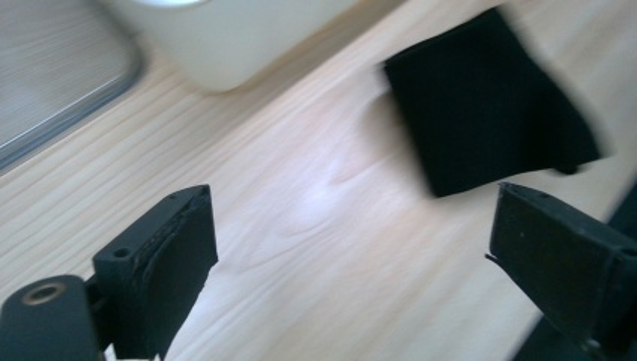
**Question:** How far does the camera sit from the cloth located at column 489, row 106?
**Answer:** About 0.169 m.

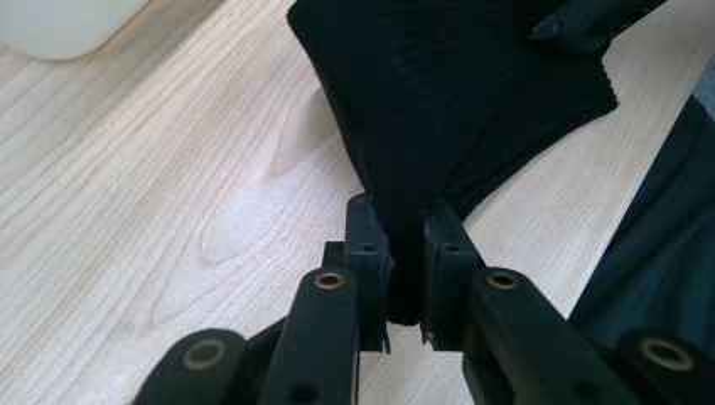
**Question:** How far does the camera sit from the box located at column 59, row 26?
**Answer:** About 0.133 m.

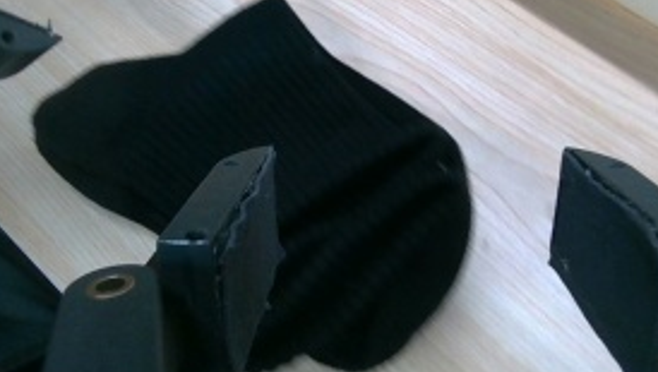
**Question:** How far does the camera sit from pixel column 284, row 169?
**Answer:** About 0.178 m.

